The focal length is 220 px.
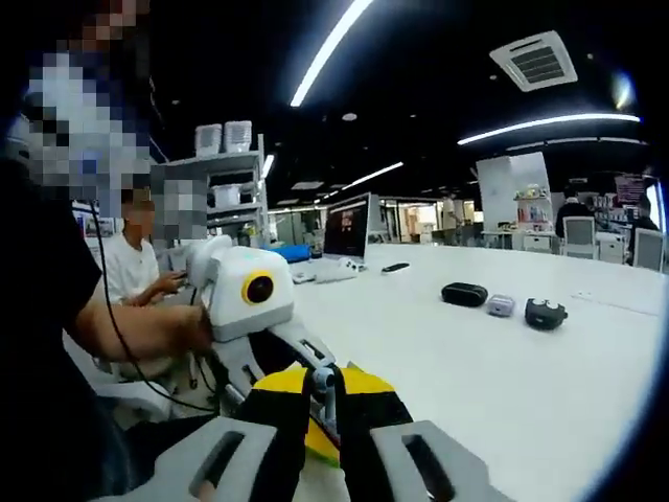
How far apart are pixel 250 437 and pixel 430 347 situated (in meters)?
0.236

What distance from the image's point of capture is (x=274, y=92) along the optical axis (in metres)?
2.034

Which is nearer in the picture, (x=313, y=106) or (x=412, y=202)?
(x=313, y=106)

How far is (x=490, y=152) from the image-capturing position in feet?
11.320

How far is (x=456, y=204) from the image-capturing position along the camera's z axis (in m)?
4.962

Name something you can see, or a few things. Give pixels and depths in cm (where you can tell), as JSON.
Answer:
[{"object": "laptop", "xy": [345, 225], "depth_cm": 84.6}, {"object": "small earbud", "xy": [325, 377], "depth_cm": 11.1}, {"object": "phone", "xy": [394, 269], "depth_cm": 63.0}, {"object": "seated person", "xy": [136, 272]}]

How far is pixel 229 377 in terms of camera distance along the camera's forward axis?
0.132 meters

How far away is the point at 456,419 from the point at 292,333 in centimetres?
15.6

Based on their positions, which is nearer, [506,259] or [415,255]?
[506,259]

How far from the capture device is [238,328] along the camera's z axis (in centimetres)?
15.4

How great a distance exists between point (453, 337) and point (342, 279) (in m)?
0.405

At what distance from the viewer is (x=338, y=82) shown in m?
1.933

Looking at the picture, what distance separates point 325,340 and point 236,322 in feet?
0.536

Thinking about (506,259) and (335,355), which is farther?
(506,259)

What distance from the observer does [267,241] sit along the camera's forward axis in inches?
85.51

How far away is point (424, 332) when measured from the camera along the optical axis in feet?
0.880

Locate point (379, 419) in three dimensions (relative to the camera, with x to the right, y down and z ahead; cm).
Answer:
(1.8, 5.3, 6.0)

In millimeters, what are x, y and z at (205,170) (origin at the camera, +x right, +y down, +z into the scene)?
(-1364, -1067, 2060)
